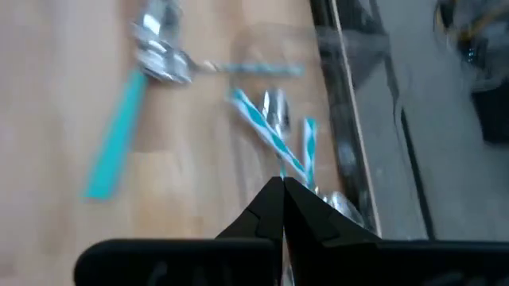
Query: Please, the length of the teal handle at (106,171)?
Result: About 11.1 cm.
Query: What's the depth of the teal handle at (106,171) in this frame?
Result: About 20.2 cm.
